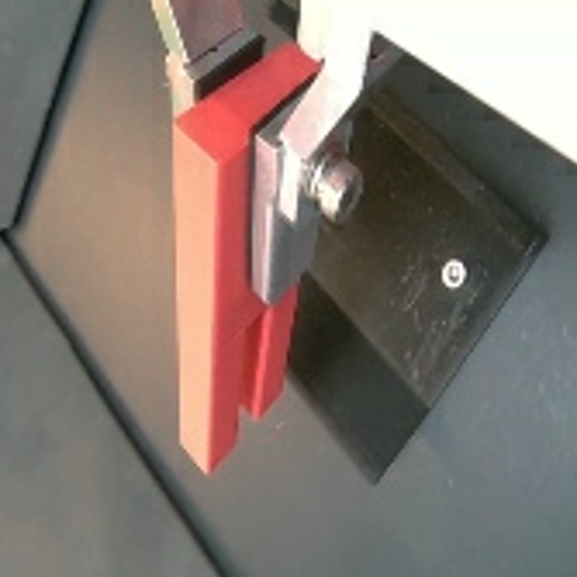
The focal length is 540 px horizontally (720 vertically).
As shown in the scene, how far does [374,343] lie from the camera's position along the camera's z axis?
0.276 metres

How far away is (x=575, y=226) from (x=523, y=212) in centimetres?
2.0

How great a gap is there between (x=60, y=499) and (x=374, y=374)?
212mm

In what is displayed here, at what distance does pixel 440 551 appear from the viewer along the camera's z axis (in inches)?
10.75

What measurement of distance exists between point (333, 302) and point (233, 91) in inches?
6.78

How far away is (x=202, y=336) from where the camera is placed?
138 millimetres

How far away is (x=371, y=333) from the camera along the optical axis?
27.6 cm

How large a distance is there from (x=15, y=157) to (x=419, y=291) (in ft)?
0.964

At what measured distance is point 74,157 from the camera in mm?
372

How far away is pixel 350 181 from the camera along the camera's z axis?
0.356 feet

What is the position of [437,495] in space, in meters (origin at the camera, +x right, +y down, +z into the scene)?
(0.073, 0.078, 0.273)

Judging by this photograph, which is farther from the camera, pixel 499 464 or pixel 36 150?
pixel 36 150

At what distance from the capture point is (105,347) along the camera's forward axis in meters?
0.368

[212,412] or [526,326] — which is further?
[526,326]

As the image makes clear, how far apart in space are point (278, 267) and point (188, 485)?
9.51 inches

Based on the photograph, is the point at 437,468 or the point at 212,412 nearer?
the point at 212,412

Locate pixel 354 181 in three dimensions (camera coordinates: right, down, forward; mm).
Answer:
(13, -16, 109)

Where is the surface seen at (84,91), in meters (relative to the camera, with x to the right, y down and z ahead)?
(-0.140, -0.102, 0.364)

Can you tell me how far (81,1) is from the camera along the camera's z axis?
1.149 feet

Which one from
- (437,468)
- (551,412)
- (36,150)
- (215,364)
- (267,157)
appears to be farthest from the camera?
(36,150)

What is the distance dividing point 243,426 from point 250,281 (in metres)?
0.193

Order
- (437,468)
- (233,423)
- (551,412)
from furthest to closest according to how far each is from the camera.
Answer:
(437,468) → (551,412) → (233,423)

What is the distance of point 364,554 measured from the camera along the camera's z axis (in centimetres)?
29.0
